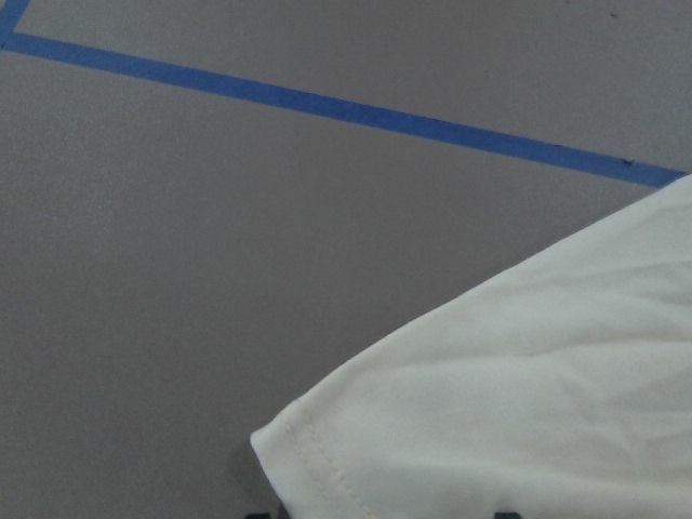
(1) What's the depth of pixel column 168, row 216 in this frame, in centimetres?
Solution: 18.7 centimetres
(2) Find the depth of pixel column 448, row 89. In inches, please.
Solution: 8.3 inches
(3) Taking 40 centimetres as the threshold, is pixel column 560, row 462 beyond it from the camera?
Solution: no
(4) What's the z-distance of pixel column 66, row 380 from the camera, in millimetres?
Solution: 166 millimetres
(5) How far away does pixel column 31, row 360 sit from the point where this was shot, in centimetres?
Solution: 16.8 centimetres
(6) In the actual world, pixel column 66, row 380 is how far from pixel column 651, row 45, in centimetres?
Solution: 27.1 centimetres
